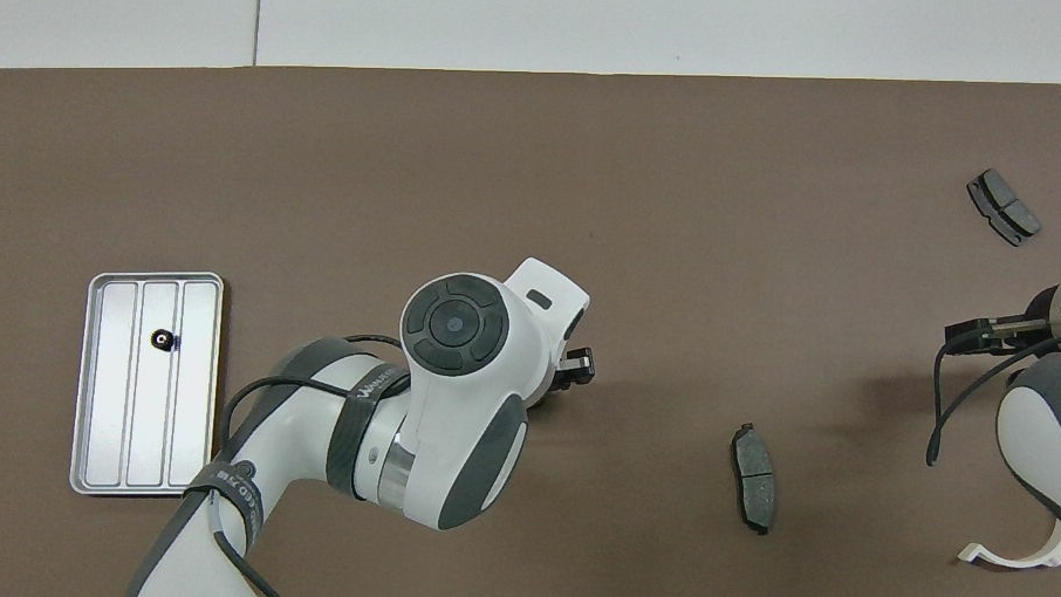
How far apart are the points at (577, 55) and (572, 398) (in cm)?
40.2
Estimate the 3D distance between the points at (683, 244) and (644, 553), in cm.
34.3
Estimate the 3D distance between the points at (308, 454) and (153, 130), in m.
0.586
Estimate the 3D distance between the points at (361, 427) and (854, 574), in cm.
56.4
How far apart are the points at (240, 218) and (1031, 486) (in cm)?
81.6
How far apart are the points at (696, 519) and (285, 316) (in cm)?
50.2
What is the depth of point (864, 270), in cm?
89.8
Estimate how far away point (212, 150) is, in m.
0.916
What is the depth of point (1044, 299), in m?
0.681
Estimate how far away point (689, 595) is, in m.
0.852
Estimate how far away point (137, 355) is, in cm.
87.1
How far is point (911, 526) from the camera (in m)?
0.859
